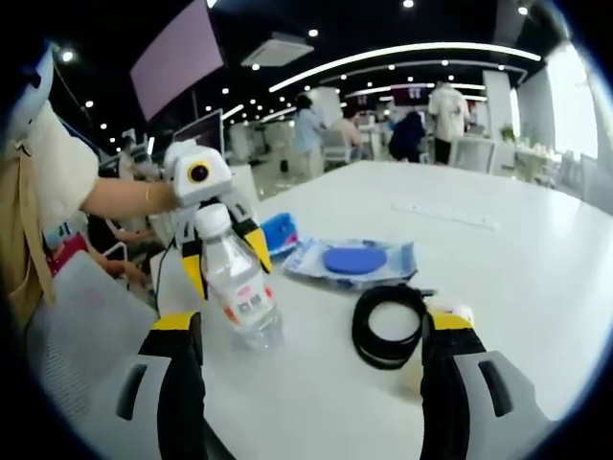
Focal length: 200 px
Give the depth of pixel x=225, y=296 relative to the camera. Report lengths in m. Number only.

0.16

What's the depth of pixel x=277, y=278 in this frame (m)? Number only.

0.34

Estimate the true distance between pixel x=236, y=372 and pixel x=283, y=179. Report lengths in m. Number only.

4.47

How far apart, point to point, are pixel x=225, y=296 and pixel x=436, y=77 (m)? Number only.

6.53

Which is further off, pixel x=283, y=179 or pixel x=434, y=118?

pixel x=283, y=179

